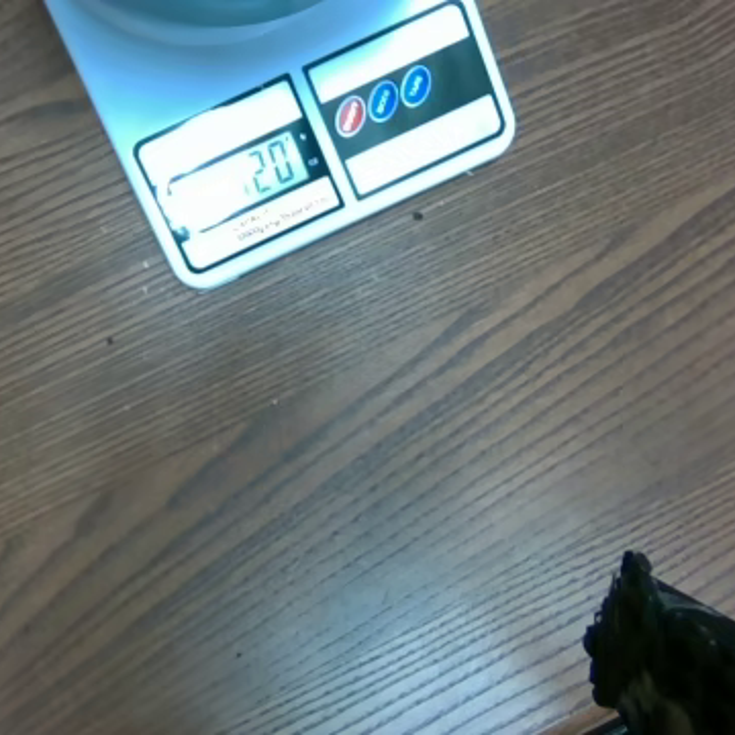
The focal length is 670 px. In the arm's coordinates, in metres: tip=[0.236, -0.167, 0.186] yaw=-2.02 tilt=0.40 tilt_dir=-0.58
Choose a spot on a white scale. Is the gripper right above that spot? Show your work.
White scale: pixel (288, 121)
Where the gripper would land: (271, 419)
Offset right in the picture ≈ 0.005 m
Offset up in the picture ≈ 0.121 m
Picture right, in the arm's axes = (cos(yaw), sin(yaw)) = (cos(-2.02), sin(-2.02)) = (-0.434, -0.901)
Picture up, in the arm's axes = (-sin(yaw), cos(yaw)) = (0.901, -0.434)
Move = offset right · picture right + offset up · picture up = 0.005 · (-0.434, -0.901) + 0.121 · (0.901, -0.434) = (0.107, -0.057) m
Goal = tip + move = (0.236, -0.167) + (0.107, -0.057) = (0.343, -0.224) m
Distance to move = √(0.107² + (-0.057)²) = 0.121 m
Lined up (within 0.02 m)? 0.121 ≥ 0.02, so no
